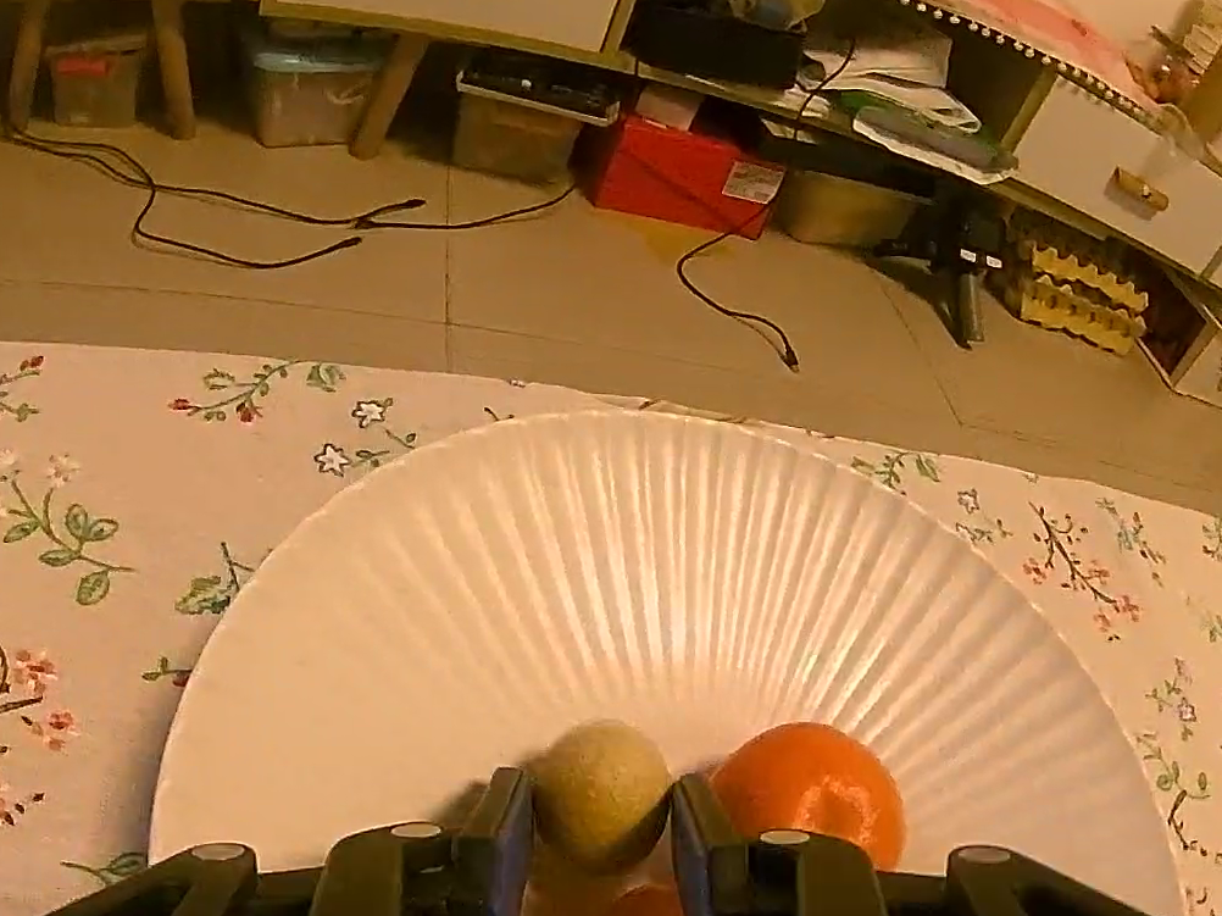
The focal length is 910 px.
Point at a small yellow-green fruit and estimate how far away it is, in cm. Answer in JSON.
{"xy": [603, 777], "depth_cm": 15.0}
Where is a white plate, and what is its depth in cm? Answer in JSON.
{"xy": [704, 584], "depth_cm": 20.4}
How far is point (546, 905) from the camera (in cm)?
16.1
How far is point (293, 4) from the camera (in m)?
0.757
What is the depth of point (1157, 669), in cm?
27.2
